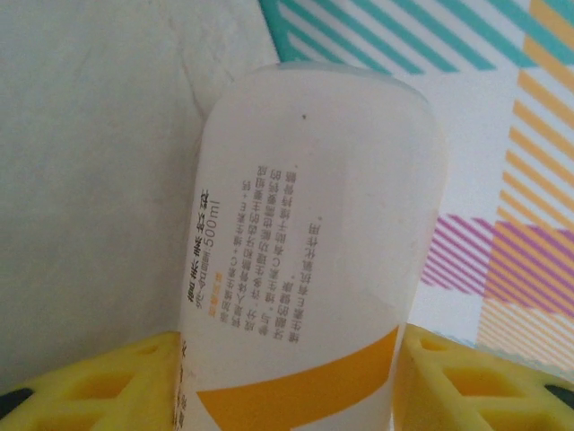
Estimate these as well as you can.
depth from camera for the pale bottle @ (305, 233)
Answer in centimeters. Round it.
7
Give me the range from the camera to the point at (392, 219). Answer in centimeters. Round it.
7
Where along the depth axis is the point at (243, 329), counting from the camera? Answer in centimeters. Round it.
7
